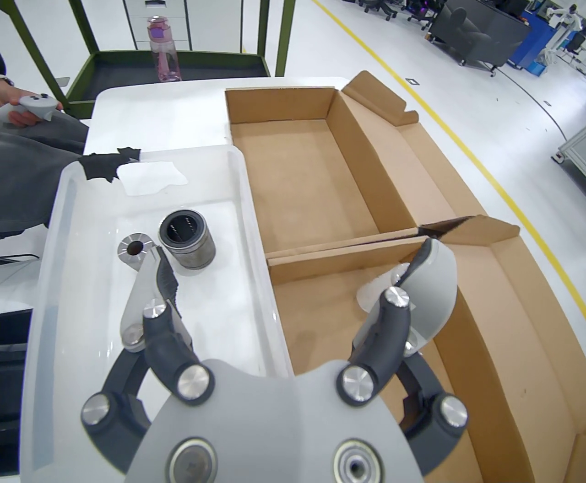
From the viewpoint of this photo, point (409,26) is 119 inches away.
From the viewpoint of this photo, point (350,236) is 13 inches away.
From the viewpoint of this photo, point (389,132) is 18 inches away.
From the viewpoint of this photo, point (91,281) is 10 inches away.
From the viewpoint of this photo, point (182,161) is 10 inches away.
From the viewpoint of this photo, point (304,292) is 11 inches away.
